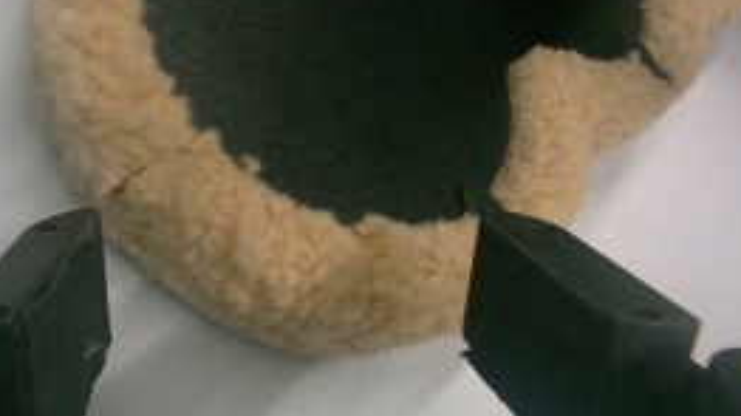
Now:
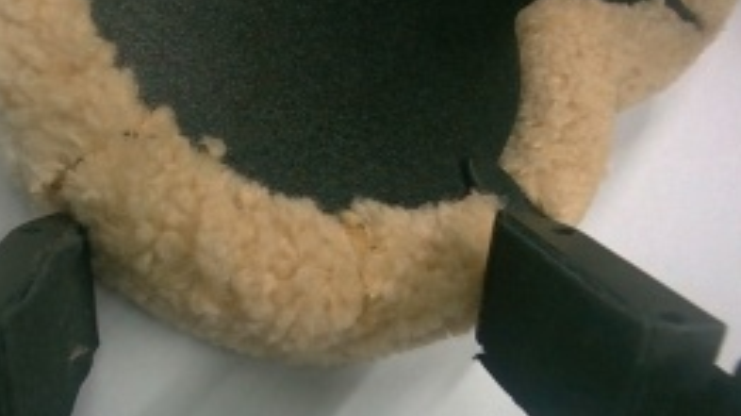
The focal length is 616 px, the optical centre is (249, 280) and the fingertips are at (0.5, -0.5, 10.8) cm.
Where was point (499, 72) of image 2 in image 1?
[491, 114]
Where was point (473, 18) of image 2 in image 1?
[470, 67]
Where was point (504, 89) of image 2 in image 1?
[496, 129]
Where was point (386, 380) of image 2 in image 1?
[381, 378]
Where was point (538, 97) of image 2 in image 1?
[525, 137]
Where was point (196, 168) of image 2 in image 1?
[236, 181]
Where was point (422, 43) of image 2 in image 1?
[426, 87]
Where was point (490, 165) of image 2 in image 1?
[482, 192]
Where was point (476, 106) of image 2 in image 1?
[471, 142]
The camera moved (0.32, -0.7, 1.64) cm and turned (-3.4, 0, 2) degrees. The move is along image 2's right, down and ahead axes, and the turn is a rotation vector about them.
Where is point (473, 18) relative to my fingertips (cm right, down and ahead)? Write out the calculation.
In image 1: (470, 67)
Lens distortion: small, but there's too little parallax to triangulate reliably
Depth ≈ 11.9 cm
Right of the camera = (x - centre x) × depth / focal length = (473 - 249) × 11.9 / 616 = 4.3 cm
Down from the camera = (y - centre y) × depth / focal length = (18 - 280) × 11.9 / 616 = -5.1 cm
From the fingertips = (right, down, depth) - fingertips = (4.3, -5.1, 11.9) - (0.5, -0.5, 10.8) = (3.8, -4.6, 1.1) cm
Would closing now pinch that exact spot? no
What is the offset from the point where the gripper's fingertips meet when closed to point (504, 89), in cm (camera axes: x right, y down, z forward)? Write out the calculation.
In image 1: (496, 129)
Lens distortion: small, but there's too little parallax to triangulate reliably
Depth ≈ 11.8 cm
Right of the camera = (x - centre x) × depth / focal length = (504 - 249) × 11.8 / 616 = 4.9 cm
Down from the camera = (y - centre y) × depth / focal length = (89 - 280) × 11.8 / 616 = -3.7 cm
From the fingertips = (right, down, depth) - fingertips = (4.9, -3.7, 11.8) - (0.5, -0.5, 10.8) = (4.4, -3.2, 1.0) cm
Would closing now pinch that exact spot? no
